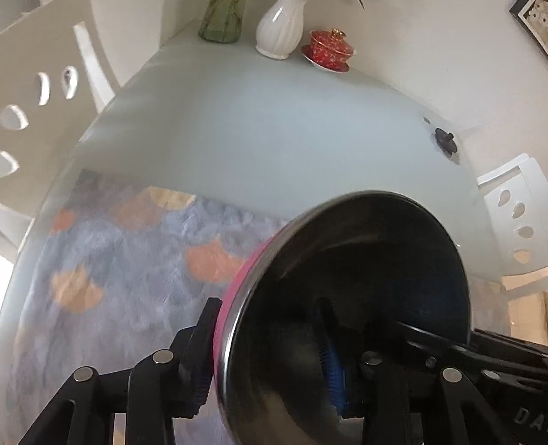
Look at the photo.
Point to a pale table. Return JSON. Answer: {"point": [271, 124]}
Give the pixel coordinates of the white vase. Return JSON. Answer: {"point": [280, 26]}
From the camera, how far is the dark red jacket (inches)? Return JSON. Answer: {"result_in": null}
Find the distance between point (x=363, y=50) and the camera. (in inches) Return JSON. Answer: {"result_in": 21.1}
Locate the red lidded cup and estimate the distance from the camera (inches). Return JSON. Answer: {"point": [329, 48], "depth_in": 18.1}
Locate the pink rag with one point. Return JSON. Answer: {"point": null}
